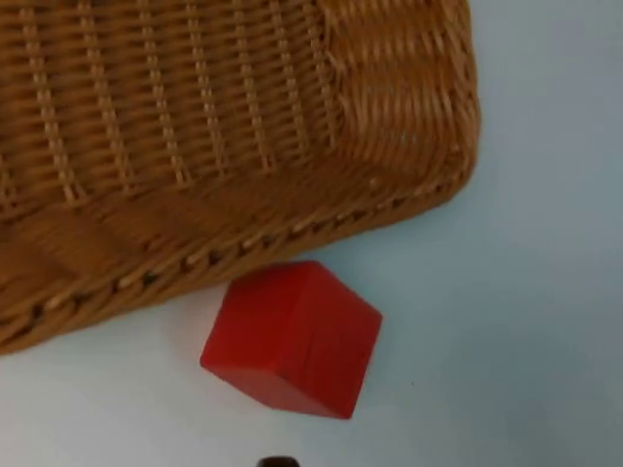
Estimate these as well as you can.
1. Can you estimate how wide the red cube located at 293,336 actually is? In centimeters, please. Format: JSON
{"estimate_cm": 7}
